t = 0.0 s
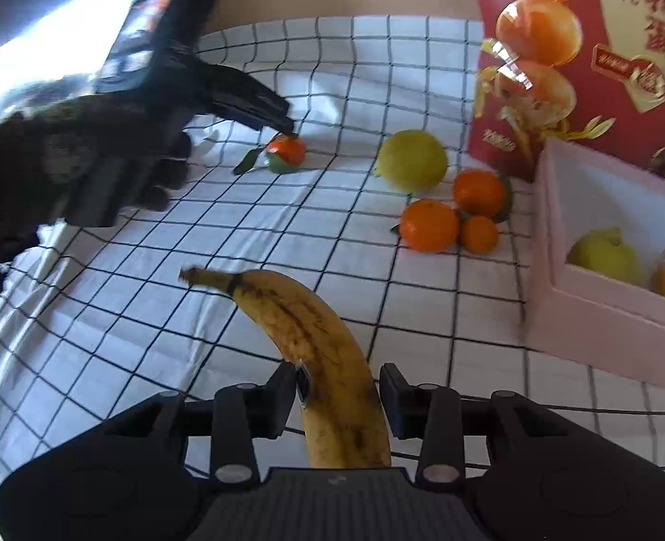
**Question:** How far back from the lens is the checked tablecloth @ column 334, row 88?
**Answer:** 37.6 cm

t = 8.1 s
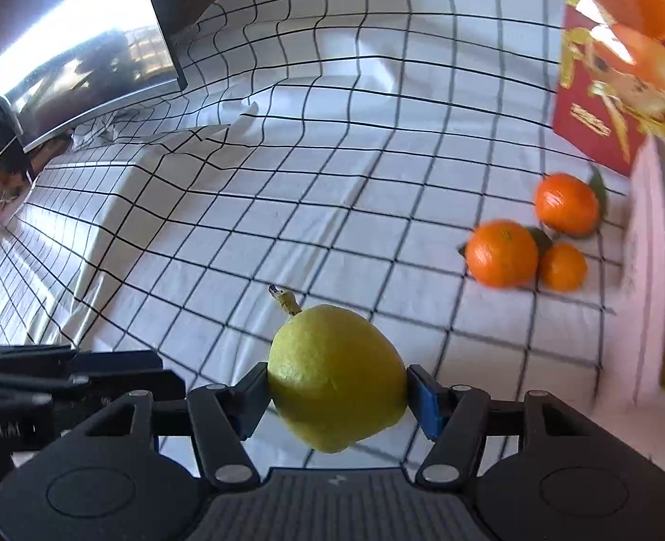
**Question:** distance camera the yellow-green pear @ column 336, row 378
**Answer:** 10.8 cm

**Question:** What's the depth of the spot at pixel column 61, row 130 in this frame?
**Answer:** 48.4 cm

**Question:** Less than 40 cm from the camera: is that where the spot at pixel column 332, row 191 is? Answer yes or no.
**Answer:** Yes

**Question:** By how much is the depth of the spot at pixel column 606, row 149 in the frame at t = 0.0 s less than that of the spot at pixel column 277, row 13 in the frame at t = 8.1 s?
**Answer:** 8.9 cm

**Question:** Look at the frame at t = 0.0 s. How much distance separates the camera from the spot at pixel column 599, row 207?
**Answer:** 27.0 cm

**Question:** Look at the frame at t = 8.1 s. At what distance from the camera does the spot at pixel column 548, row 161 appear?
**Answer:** 24.7 cm

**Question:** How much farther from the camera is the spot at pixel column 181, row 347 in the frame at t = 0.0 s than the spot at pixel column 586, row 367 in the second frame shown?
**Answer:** 5.7 cm

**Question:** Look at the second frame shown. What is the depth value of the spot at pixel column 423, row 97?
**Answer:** 28.9 cm

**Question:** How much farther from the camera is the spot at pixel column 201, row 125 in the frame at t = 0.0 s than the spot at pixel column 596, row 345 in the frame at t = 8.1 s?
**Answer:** 27.5 cm

